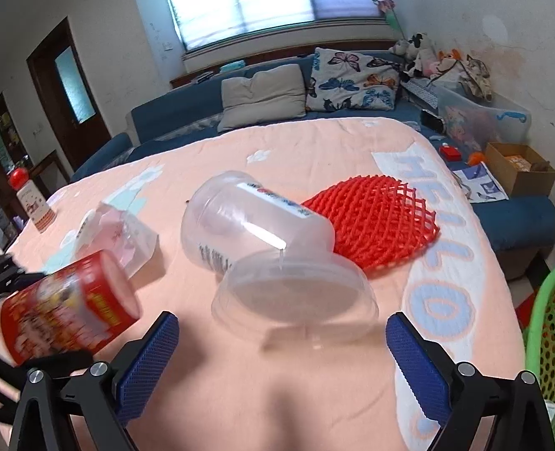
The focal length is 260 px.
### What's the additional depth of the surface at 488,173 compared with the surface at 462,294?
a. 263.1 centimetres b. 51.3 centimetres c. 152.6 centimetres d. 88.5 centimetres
b

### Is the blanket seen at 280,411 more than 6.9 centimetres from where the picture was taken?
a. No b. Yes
b

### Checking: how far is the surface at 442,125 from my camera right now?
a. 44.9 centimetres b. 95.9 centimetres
b

